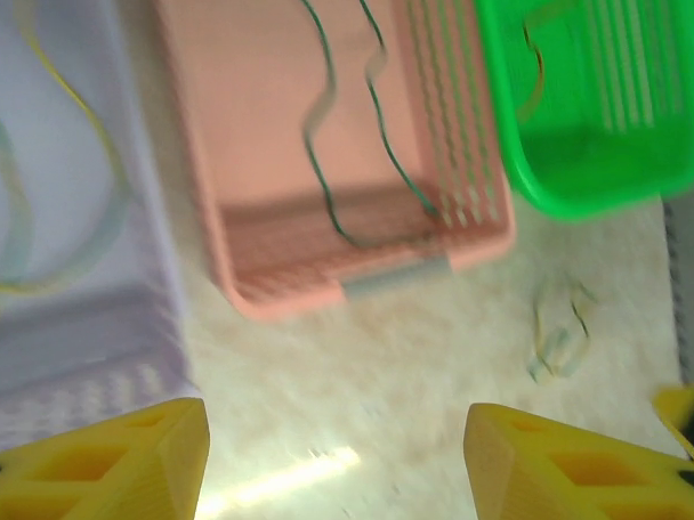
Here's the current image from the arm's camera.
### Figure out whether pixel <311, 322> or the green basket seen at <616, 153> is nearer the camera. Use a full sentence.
Comparing the green basket seen at <616, 153> with pixel <311, 322>, the nearer to the camera is pixel <311, 322>.

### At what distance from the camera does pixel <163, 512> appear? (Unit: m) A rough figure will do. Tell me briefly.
The depth of pixel <163, 512> is 0.07 meters.

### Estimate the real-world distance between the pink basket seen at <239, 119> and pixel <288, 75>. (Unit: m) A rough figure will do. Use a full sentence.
From the pink basket seen at <239, 119> to pixel <288, 75> it is 0.05 meters.

